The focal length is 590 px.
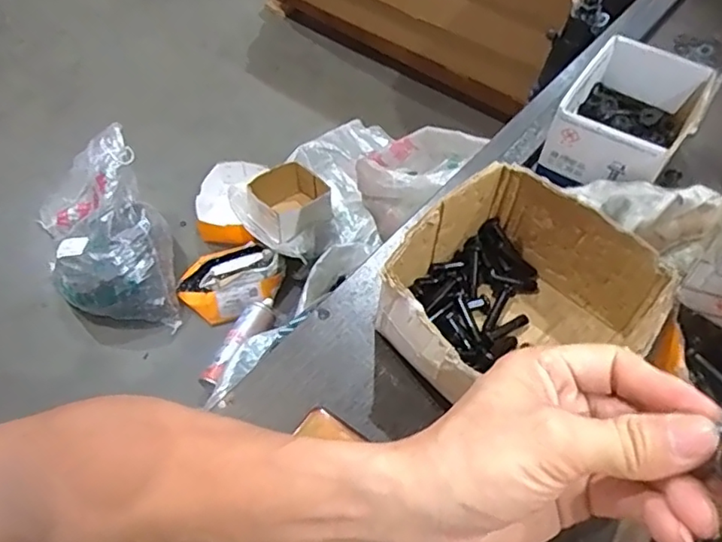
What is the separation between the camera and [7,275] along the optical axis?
1182 mm

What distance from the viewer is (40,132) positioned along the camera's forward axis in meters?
1.350

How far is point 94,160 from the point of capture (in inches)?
43.67

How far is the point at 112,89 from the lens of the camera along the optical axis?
1.393 m

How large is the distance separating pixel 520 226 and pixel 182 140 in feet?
3.540

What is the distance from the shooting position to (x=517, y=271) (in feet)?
1.424

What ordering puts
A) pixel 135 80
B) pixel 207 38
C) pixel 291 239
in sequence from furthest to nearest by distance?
pixel 207 38 > pixel 135 80 > pixel 291 239

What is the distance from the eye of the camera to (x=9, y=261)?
1.178 metres

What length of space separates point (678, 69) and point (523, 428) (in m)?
0.393

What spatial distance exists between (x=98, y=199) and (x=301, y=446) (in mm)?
930

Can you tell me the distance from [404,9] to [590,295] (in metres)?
1.201

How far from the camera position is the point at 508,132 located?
53.1cm

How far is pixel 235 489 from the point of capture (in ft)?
0.881

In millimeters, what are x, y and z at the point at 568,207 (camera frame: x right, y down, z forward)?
(137, -42, 395)

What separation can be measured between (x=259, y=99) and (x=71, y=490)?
4.218 ft

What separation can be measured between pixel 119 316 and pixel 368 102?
2.770 ft

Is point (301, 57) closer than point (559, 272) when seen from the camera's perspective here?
No

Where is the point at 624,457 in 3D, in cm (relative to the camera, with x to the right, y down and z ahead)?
(10.2, 7.2, 23.2)

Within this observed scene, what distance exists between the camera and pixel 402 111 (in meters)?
1.538

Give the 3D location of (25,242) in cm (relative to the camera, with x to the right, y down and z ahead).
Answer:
(-70.4, -6.1, 119.6)

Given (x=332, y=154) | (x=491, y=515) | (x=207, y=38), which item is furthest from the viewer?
(x=207, y=38)

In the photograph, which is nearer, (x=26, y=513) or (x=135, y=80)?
(x=26, y=513)

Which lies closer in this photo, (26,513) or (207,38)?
(26,513)
